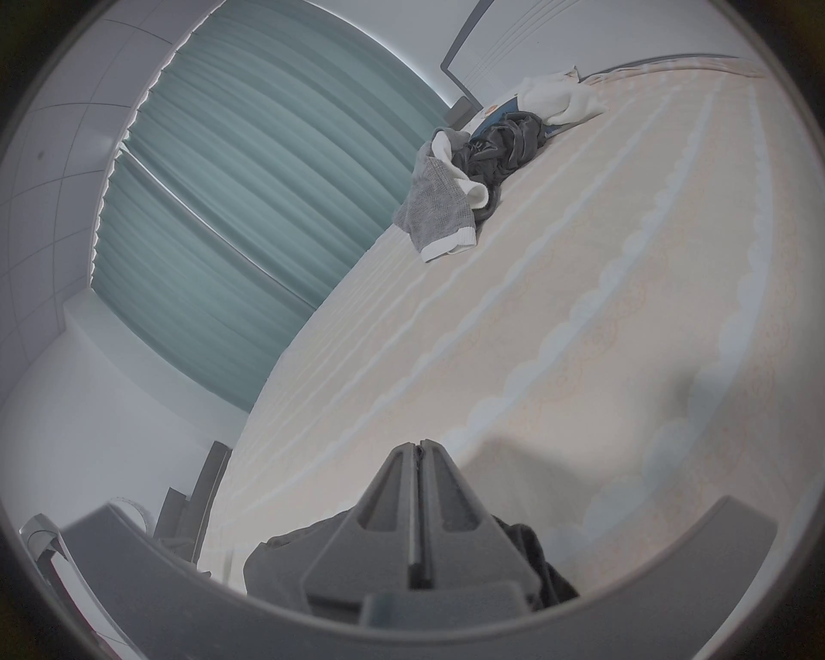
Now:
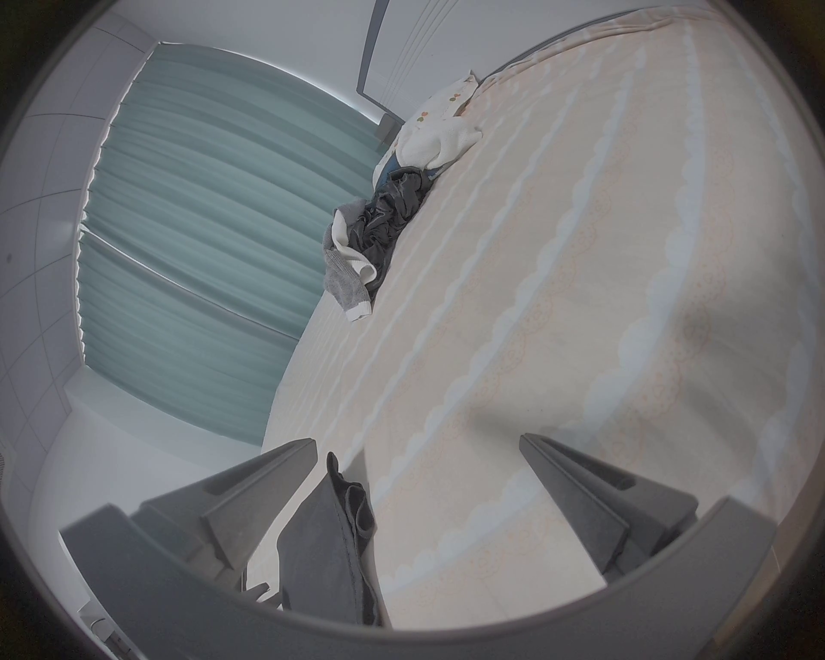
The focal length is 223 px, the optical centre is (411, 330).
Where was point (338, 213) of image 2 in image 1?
[441, 134]
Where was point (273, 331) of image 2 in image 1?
[291, 294]
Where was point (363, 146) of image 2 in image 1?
[430, 126]
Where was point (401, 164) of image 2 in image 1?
[521, 109]
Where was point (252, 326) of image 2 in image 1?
[270, 283]
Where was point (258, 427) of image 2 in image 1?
[250, 392]
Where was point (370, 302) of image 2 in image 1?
[475, 231]
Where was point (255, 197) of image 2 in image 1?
[307, 150]
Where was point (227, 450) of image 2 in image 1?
[214, 409]
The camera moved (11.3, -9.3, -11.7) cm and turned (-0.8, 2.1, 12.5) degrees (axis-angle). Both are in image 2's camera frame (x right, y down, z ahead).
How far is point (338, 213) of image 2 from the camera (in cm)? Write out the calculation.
In image 1: (441, 134)
Lens distortion: too large to triangulate
Estimated depth: about 40.4 cm
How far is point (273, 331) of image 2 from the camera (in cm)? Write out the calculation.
In image 1: (291, 294)
Lens distortion: too large to triangulate
Estimated depth: about 164.5 cm
